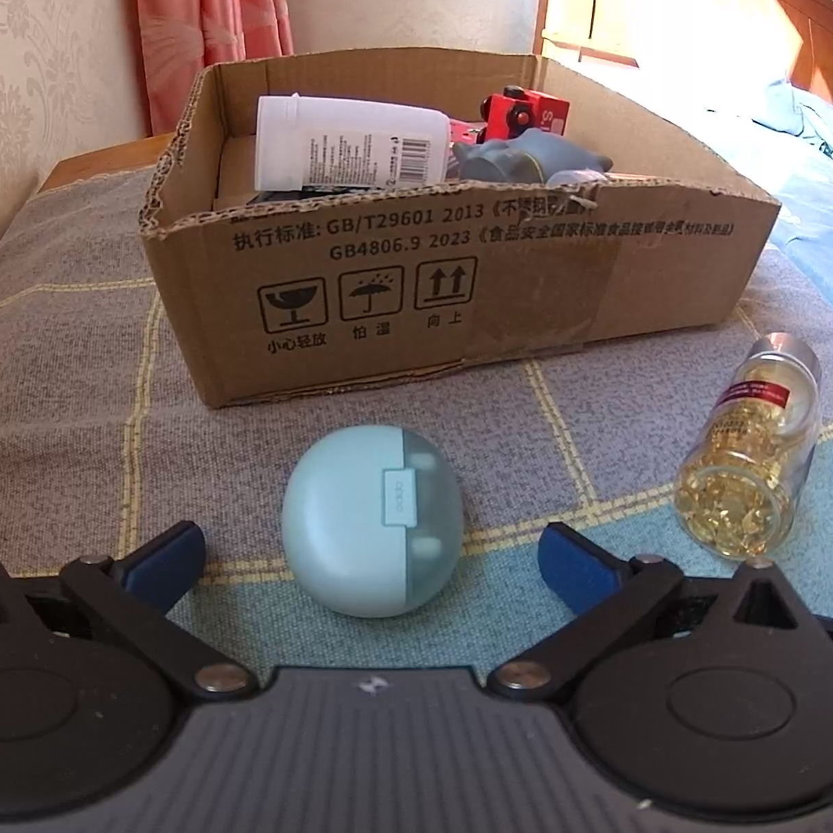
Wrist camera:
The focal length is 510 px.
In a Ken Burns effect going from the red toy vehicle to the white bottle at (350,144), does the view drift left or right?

left

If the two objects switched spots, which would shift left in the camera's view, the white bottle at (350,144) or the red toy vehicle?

the red toy vehicle

